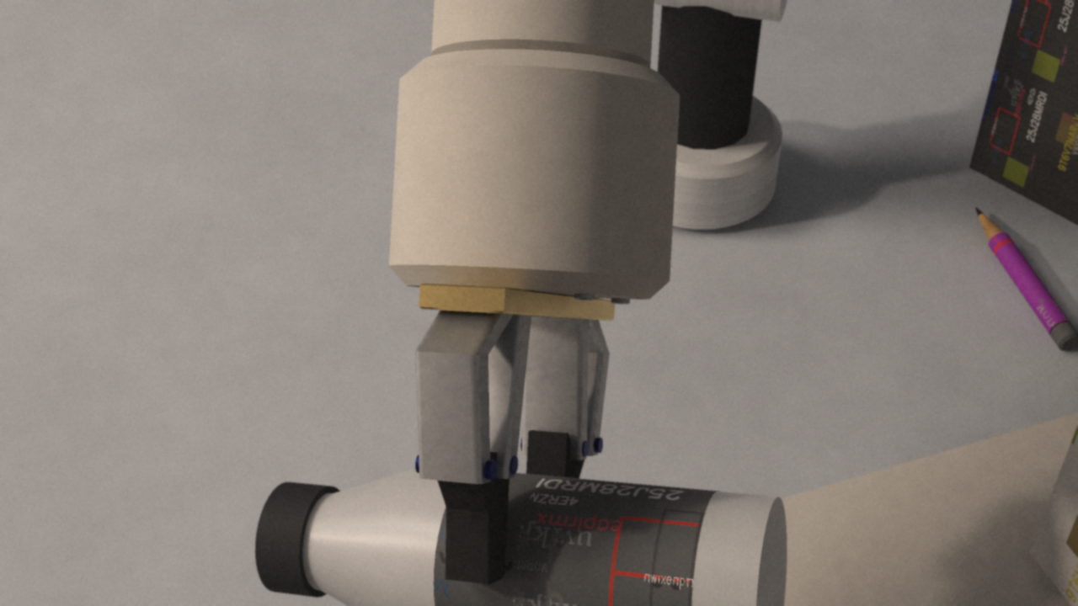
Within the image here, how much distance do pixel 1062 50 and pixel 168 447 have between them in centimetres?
38.5

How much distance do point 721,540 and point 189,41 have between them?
48.5 cm

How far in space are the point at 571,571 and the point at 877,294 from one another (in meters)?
0.287

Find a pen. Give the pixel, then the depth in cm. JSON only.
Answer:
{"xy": [1030, 285], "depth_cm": 58.4}

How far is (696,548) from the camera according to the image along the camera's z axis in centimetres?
34.0

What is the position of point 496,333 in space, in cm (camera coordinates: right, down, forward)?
(-1.0, 0.7, 33.2)

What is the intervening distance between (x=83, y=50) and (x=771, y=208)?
1.154 ft

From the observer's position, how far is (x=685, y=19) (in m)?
0.568

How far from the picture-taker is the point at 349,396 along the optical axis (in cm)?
55.2

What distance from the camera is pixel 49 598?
0.484 m

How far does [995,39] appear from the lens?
73.2cm

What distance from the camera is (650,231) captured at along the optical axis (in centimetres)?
35.5

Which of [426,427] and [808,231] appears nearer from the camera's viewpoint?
[426,427]

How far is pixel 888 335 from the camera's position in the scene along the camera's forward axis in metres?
0.576

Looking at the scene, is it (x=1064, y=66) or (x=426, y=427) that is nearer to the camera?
(x=426, y=427)

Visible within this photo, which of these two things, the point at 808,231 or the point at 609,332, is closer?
the point at 609,332

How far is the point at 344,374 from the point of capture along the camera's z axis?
0.560m

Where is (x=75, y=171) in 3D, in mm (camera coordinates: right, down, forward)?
(-209, -59, 653)
